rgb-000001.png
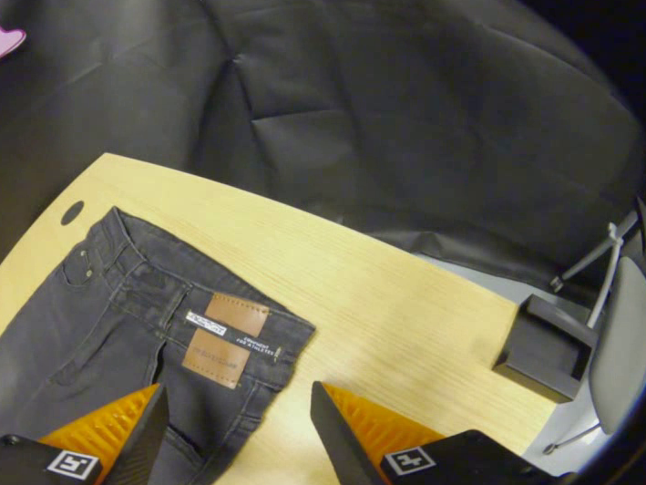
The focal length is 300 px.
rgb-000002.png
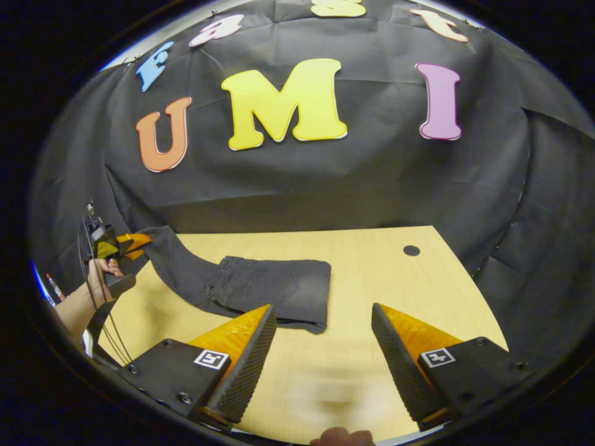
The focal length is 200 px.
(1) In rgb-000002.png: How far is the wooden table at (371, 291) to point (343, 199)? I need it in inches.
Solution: 13.1
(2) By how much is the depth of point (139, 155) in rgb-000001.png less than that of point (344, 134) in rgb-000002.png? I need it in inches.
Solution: 4.6
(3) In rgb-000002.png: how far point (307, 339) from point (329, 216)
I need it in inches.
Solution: 17.7
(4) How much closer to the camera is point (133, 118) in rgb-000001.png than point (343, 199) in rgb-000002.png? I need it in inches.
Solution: 10.6
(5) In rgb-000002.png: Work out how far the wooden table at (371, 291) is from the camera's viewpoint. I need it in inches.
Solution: 16.8
